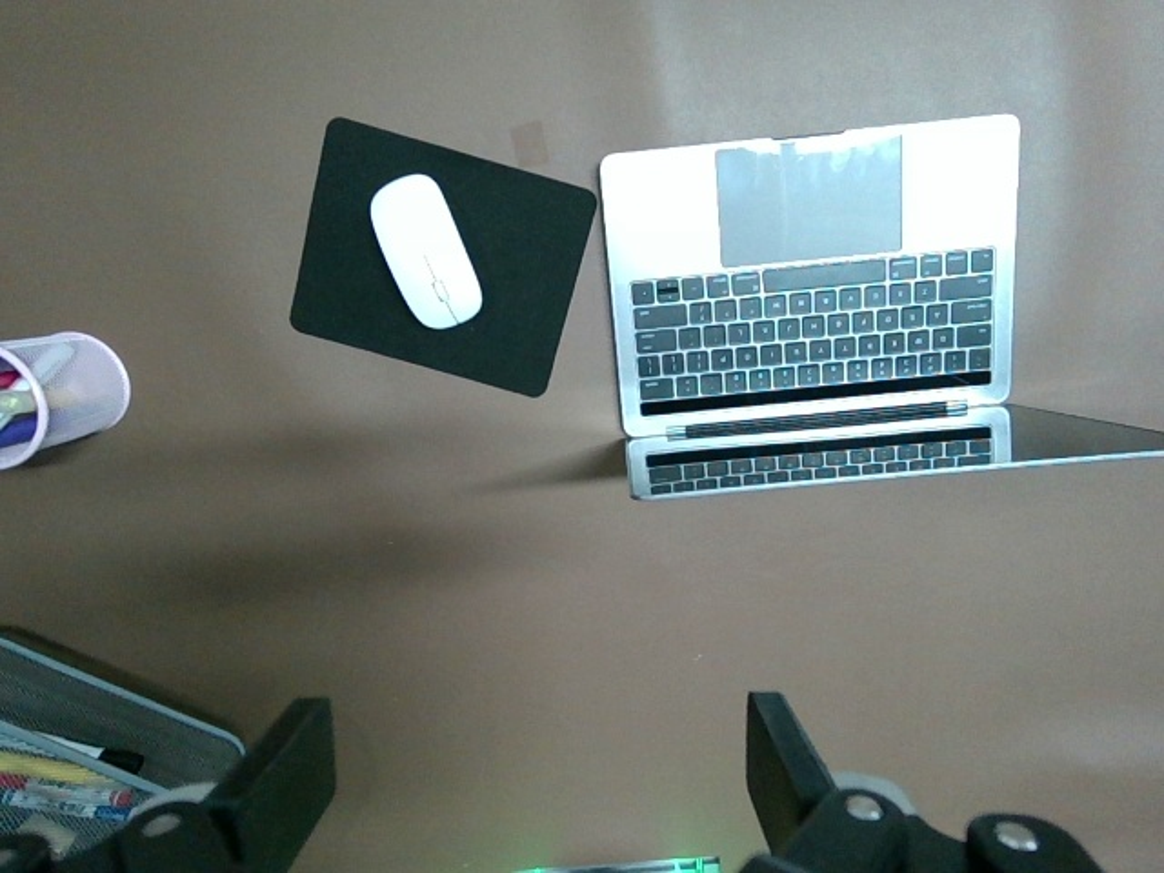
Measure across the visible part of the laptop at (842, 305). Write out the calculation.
Physical span ≈ 30.1 cm
Opposite edges: (613, 326), (1011, 290)
Span in pixels = √((1011 − 613)² + (326 − 290)²) = 400 px
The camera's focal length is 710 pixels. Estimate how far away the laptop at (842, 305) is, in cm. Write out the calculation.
Distance = focal length × physical span ÷ span in pixels = 710 × 30.1 ÷ 400 = 53.4 cm
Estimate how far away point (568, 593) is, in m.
0.59
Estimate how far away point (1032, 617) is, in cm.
59.0
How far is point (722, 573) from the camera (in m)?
0.59
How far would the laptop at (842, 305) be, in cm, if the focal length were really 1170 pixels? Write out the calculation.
Distance = focal length × physical span ÷ span in pixels = 1170 × 30.1 ÷ 400 = 88.0 cm
